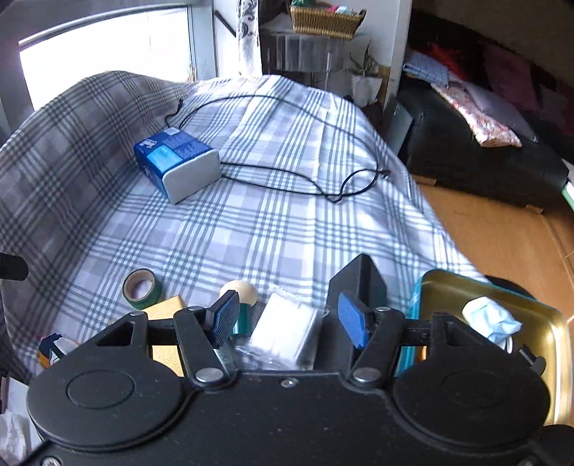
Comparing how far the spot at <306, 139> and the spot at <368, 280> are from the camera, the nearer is the spot at <368, 280>.
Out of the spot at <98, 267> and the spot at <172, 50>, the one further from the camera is the spot at <172, 50>.
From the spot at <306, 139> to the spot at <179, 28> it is 119 centimetres.
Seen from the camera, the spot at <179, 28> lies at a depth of 101 centimetres.
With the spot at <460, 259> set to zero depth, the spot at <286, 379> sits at -31 centimetres.
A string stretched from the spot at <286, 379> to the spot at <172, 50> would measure 161 centimetres.
